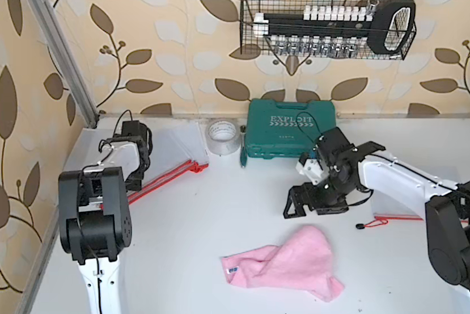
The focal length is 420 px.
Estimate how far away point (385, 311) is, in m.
0.882
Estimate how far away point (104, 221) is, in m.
0.625
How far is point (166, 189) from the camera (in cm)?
106.2
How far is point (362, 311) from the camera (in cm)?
87.6
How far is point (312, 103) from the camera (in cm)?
120.4
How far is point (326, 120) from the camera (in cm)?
118.9
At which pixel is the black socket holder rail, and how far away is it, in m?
(331, 30), 0.857 m
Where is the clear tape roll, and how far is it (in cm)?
(223, 137), 117.8 cm
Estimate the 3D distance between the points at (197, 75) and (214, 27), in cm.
16.6
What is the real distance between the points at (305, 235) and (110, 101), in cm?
70.9
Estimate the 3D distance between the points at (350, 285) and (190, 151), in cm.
53.7
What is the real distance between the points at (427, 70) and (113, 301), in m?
0.948
